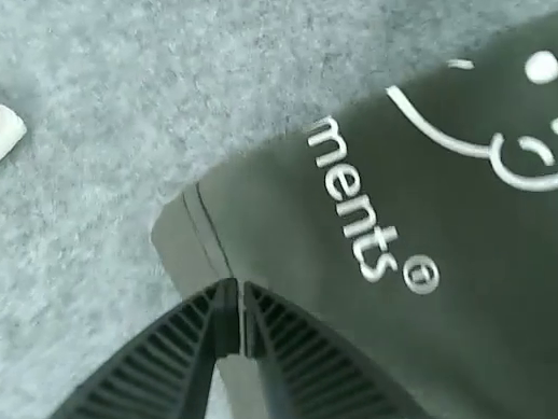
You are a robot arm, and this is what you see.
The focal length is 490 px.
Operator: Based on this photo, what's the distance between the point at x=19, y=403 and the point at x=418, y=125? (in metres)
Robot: 0.207 metres
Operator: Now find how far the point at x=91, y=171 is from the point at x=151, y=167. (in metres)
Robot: 0.029 metres
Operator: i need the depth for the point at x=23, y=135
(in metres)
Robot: 0.225 metres
